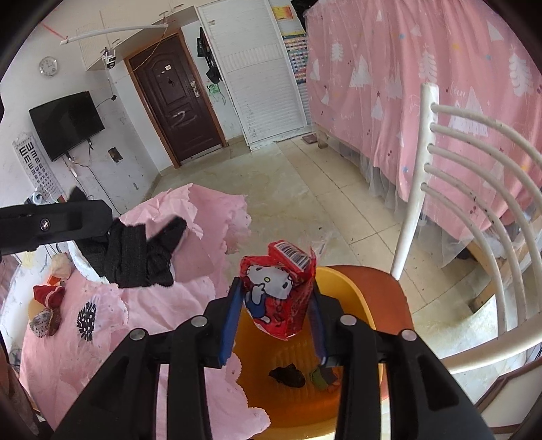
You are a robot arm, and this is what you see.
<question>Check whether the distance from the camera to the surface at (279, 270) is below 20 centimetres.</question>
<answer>yes</answer>
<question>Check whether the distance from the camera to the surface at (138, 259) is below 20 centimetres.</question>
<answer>yes</answer>
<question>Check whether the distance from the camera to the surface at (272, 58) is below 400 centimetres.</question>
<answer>yes</answer>
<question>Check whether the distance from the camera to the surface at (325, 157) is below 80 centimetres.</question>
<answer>no</answer>
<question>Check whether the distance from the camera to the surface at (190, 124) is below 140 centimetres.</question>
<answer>no</answer>
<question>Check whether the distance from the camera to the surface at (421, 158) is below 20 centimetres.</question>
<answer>no</answer>
